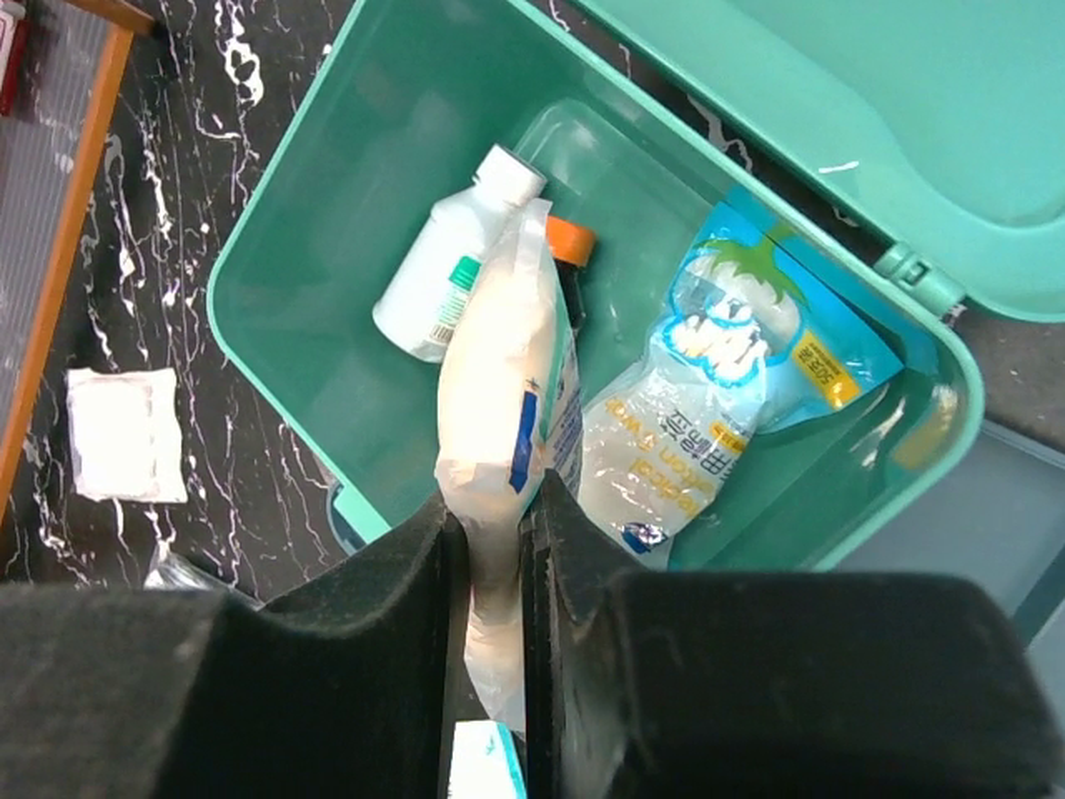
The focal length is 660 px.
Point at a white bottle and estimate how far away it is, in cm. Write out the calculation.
Position in the image: (420, 308)
Opposite edges: (399, 347), (512, 155)
Size in pixels = √((512 − 399)² + (347 − 155)²) = 223 px
Actual size ≈ 9.9 cm
Depth = focal length × actual size / size in pixels = 660 × 9.9 / 223 = 29.3 cm
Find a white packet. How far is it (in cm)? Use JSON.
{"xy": [508, 398], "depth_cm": 12.6}
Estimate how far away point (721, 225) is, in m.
0.26
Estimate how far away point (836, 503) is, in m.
0.20
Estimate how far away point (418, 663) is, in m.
0.07
